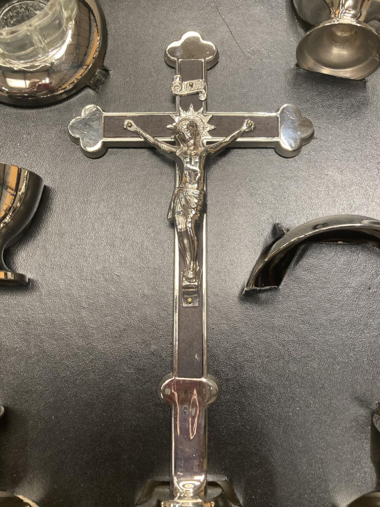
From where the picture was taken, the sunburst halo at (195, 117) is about 35.0 cm away.
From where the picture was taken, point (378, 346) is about 33.7 cm away.
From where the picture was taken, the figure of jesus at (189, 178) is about 33.8 cm away.
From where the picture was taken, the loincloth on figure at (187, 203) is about 33.1 cm away.
